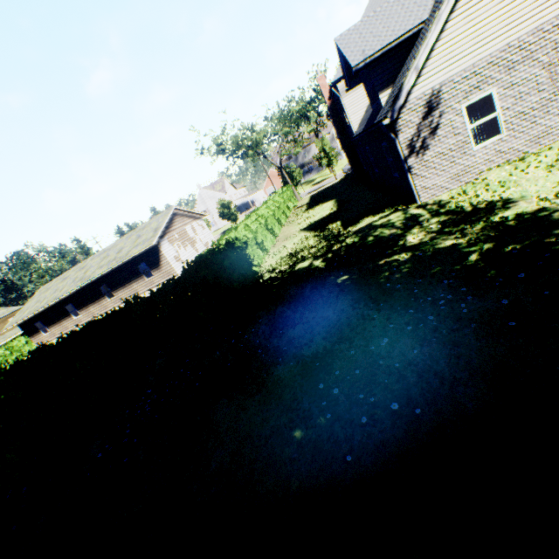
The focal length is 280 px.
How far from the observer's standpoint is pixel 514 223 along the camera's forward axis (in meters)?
6.59

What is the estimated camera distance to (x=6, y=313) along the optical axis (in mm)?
55906

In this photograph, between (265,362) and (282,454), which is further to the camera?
(265,362)

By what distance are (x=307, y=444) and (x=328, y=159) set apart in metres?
46.3

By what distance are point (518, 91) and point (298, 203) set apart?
29.1m

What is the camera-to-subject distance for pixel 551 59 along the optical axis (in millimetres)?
8664

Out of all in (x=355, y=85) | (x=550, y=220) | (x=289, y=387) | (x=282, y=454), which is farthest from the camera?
(x=355, y=85)

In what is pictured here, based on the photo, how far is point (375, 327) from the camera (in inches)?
227

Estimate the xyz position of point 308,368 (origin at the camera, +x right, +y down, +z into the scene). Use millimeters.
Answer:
(590, 1787, 5633)

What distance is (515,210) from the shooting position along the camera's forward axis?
7.08 m

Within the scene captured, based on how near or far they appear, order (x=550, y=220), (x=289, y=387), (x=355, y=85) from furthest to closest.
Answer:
(x=355, y=85) → (x=550, y=220) → (x=289, y=387)

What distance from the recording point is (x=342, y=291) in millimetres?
7848

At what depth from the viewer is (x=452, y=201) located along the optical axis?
9.09 m

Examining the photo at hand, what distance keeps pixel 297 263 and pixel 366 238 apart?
3301 mm

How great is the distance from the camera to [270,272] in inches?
529

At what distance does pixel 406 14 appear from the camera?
987cm

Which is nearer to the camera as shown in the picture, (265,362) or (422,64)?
(265,362)

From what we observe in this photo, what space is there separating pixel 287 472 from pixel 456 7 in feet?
42.6

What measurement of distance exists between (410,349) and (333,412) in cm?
172

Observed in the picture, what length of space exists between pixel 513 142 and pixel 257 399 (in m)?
11.8

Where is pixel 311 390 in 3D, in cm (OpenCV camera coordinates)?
(58, 202, 508)

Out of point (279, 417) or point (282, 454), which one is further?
point (279, 417)

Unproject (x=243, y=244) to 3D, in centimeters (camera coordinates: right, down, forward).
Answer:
(-182, -173, 1402)
